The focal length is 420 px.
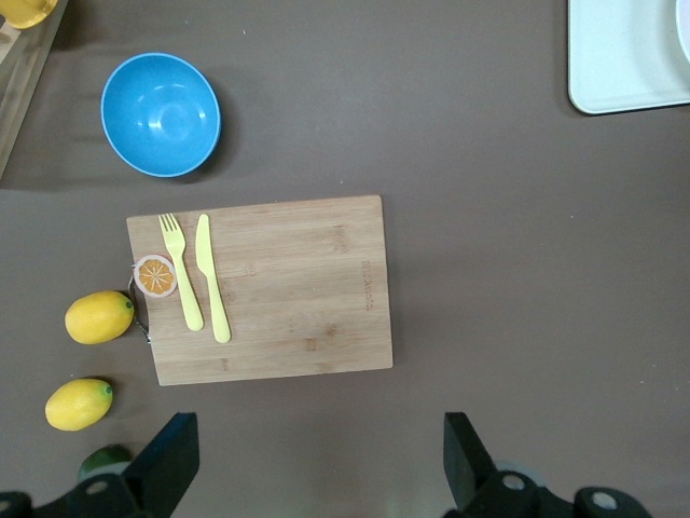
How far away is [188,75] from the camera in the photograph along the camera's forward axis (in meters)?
0.48

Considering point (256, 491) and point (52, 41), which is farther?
point (256, 491)

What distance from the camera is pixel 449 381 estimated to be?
600 millimetres

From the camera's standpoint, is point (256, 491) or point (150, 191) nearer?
point (150, 191)

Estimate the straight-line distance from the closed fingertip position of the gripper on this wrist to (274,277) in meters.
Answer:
0.40

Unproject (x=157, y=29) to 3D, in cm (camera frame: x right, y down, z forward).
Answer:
(-23.2, -28.5, 50.4)

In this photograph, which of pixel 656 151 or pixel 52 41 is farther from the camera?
pixel 656 151

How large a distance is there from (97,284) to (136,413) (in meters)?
0.20

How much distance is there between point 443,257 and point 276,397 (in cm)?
31.1

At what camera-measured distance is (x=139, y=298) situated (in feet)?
1.87

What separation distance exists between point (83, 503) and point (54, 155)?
573 millimetres

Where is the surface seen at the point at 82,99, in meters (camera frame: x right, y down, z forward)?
(-0.334, -0.206, 0.520)

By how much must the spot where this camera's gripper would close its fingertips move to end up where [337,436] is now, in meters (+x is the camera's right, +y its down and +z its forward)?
(-0.005, 0.194, 0.453)

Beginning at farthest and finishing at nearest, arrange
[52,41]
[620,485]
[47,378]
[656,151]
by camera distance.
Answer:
1. [620,485]
2. [47,378]
3. [656,151]
4. [52,41]

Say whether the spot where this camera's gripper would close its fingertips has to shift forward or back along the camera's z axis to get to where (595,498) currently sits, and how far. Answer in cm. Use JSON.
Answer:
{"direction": "back", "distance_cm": 6.8}

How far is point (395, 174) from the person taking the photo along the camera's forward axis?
21.26 inches

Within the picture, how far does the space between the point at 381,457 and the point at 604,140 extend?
53.6cm

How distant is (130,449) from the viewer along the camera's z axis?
0.62 meters

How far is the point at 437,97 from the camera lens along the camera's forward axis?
1.711 ft

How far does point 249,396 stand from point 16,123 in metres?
0.46

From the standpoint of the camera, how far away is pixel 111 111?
1.566ft

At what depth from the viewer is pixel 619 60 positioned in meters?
0.51

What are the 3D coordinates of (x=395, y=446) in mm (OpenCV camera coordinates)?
(70, 272, 622)

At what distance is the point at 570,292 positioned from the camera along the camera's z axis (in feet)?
1.88

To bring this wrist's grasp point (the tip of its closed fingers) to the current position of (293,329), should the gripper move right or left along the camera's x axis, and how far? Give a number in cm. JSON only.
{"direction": "left", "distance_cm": 6.4}

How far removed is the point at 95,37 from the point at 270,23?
21.5cm

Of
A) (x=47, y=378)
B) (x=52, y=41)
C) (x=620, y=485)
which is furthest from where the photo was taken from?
(x=620, y=485)
